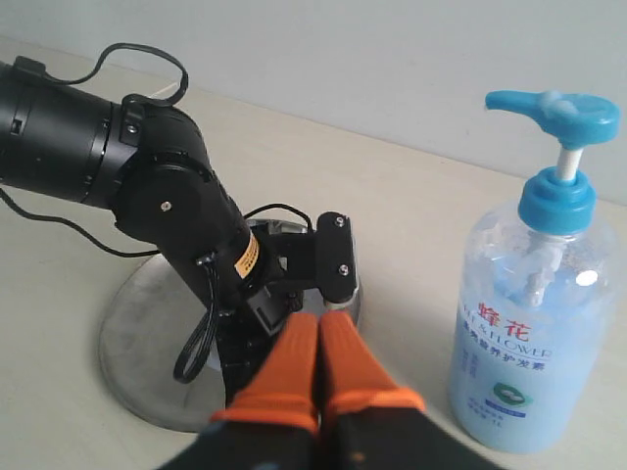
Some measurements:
[INFO] deeper object, the steel plate @ <137, 343> vs the blue bottle @ <535, 333>: steel plate
[INFO] point <429, 89> distance from lens (inches): 23.9
[INFO] depth at point <213, 88> (inches): 34.8
[INFO] depth reading for point <345, 199> (inches): 24.1
[INFO] distance from point <384, 70> to point <155, 288> (inches): 15.4
[INFO] depth of point <450, 242> (inches): 21.0
